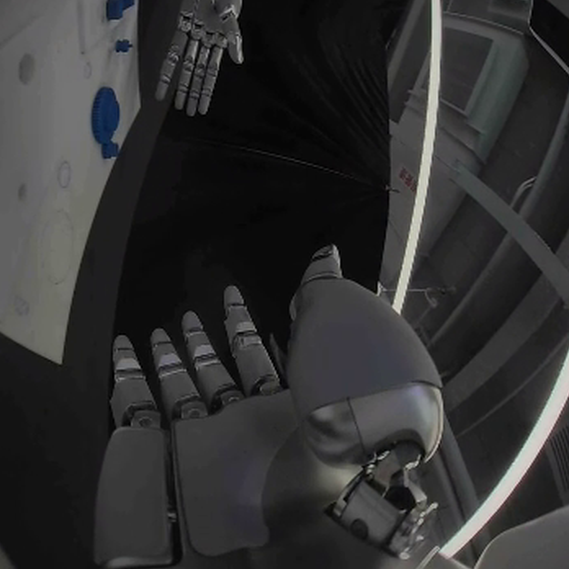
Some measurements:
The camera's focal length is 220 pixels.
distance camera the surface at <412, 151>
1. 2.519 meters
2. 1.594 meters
1
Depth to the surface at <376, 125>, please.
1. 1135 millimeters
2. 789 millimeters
1
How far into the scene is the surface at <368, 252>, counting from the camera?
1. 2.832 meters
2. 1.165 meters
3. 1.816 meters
2
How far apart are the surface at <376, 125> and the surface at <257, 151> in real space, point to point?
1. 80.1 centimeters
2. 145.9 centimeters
1
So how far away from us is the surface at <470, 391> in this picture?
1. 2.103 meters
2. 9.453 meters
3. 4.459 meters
1
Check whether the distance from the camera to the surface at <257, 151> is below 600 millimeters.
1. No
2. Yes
1
